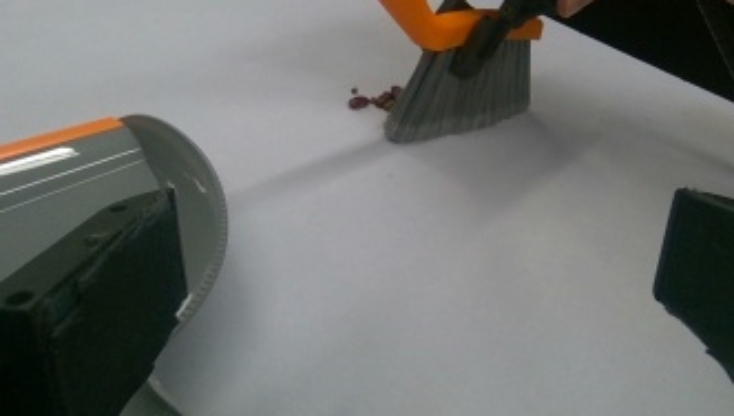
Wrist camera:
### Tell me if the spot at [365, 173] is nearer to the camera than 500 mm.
Yep

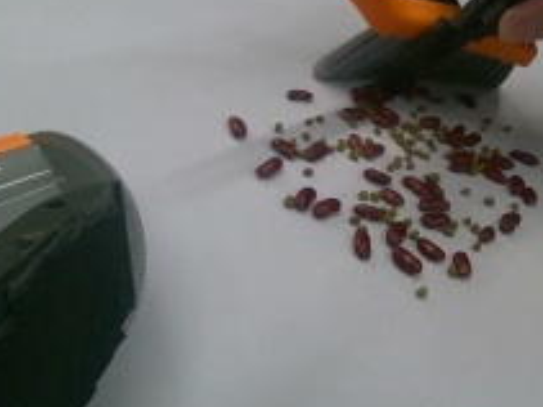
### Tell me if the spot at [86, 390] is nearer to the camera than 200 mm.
Yep

